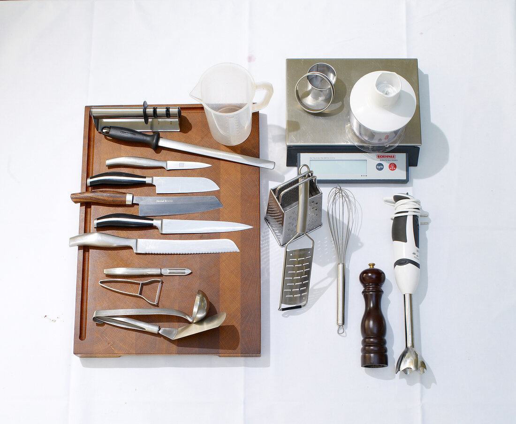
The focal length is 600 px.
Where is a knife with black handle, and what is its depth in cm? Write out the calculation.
Pixel: (168, 224)
Opposite edges: (93, 221), (251, 227)
Apparent span = sqrt((251 - 93)^2 + (227 - 221)^2) = 158 px
Physical span ≈ 32.3 cm
Depth = focal length * physical span / apparent span = 600 * 32.3 / 158 = 122.7 cm
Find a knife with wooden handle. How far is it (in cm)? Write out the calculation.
Pixel: (150, 202)
Opposite edges: (70, 197), (222, 206)
Apparent span = sqrt((222 - 70)^2 + (206 - 197)^2) = 152 px
Physical span ≈ 31.3 cm
Depth = focal length * physical span / apparent span = 600 * 31.3 / 152 = 123.6 cm
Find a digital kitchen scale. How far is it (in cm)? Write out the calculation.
Pixel: (334, 133)
Opposite edges: (286, 84), (408, 168)
Apparent span = sqrt((408 - 286)^2 + (168 - 84)^2) = 148 px
Physical span ≈ 31.1 cm
Depth = focal length * physical span / apparent span = 600 * 31.1 / 148 = 126.1 cm
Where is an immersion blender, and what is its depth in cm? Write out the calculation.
Pixel: (406, 270)
Opposite edges: (403, 195), (411, 371)
Apparent span = sqrt((411 - 403)^2 + (371 - 195)^2) = 176 px
Physical span ≈ 35.8 cm
Depth = focal length * physical span / apparent span = 600 * 35.8 / 176 = 122.0 cm
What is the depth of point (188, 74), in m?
1.371
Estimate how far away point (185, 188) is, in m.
1.259
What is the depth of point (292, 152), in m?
1.276
